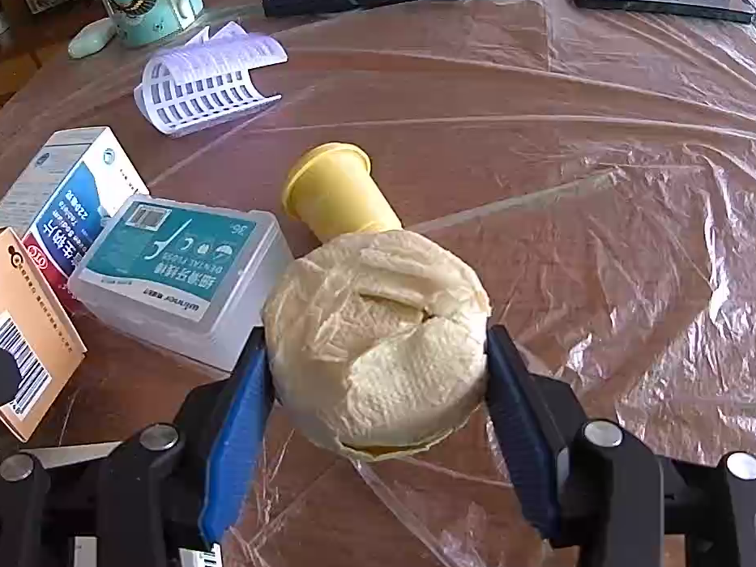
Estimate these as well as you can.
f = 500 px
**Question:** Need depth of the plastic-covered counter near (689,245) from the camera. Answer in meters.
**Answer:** Roughly 0.163 m from the viewpoint.

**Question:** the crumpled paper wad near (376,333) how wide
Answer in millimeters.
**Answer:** I'd estimate 51 mm.

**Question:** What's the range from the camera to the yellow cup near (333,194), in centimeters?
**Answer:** Roughly 17.2 cm from the viewpoint.

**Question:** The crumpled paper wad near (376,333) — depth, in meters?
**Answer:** Depth: 0.105 m.

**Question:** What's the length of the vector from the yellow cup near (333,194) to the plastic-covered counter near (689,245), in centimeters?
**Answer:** About 13.4 cm, straight-line.

